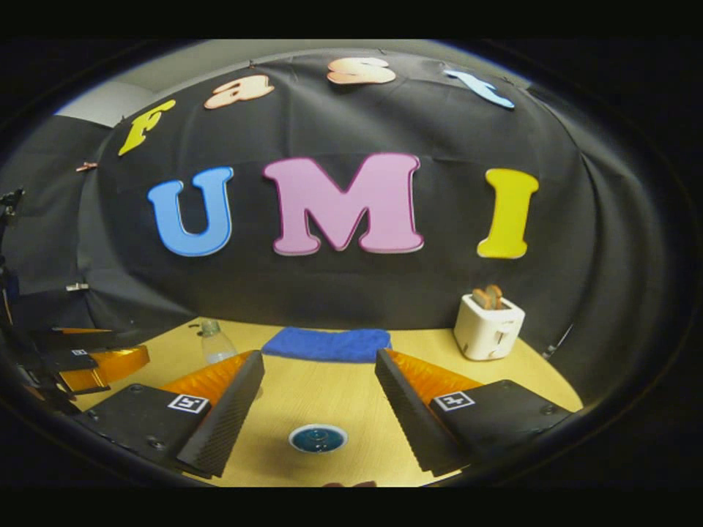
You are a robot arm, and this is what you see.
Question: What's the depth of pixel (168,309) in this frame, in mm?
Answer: ~630 millimeters

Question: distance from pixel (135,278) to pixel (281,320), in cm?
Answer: ~63 centimeters

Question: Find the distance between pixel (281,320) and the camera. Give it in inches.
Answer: ~24 inches

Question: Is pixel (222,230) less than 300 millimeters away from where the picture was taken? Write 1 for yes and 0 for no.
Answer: 0

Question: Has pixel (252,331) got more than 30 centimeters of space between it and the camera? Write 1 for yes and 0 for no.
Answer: 1

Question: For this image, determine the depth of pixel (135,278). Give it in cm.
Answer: ~52 centimeters

